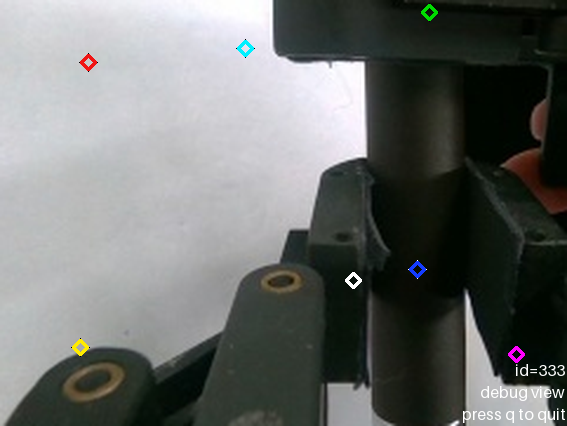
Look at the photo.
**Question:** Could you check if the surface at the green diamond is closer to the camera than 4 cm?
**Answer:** nope

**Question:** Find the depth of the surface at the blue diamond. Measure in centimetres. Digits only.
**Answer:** 8.9

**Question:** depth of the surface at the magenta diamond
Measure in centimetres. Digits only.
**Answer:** 7.4

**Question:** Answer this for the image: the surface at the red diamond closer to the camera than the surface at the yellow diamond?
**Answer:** nope

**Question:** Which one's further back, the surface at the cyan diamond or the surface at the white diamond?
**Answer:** surface at the cyan diamond

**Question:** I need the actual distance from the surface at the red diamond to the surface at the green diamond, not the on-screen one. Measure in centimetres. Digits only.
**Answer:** 13.6

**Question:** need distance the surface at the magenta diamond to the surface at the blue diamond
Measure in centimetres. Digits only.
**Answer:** 2.2

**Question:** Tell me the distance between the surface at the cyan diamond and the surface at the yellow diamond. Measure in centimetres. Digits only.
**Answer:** 15.5

